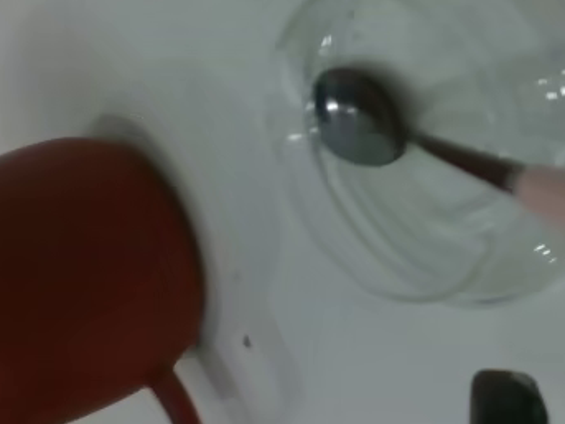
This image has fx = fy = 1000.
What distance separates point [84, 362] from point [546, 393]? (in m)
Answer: About 0.144 m apart.
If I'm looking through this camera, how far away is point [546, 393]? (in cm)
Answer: About 24.2 cm from the camera.
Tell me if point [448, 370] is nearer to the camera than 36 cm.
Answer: yes
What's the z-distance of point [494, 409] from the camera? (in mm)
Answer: That's 111 mm.
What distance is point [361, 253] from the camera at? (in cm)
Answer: It's about 27.9 cm away.
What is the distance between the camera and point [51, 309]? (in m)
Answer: Around 0.307 m.
